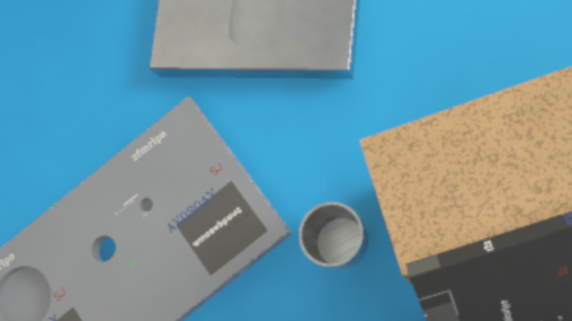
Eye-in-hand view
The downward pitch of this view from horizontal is 69°.
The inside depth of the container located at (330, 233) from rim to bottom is 2.7 cm.
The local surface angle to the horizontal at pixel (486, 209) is 0°.
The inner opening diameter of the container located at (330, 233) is 2.8 cm.
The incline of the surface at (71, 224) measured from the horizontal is 0°.
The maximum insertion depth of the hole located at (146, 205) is 0.4 cm.
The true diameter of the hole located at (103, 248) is 1.4 cm.
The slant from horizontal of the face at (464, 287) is 58°.
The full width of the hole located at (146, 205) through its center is 0.8 cm.
